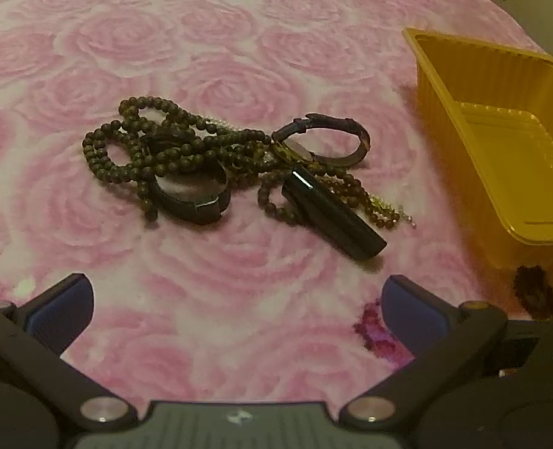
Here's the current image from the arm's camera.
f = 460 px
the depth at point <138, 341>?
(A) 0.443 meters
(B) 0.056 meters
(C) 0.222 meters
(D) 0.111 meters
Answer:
C
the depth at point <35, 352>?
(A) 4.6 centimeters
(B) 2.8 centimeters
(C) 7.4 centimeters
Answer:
C
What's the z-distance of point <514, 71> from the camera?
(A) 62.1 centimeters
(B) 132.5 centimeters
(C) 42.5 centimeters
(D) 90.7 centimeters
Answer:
C
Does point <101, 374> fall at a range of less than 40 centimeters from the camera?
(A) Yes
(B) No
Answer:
A
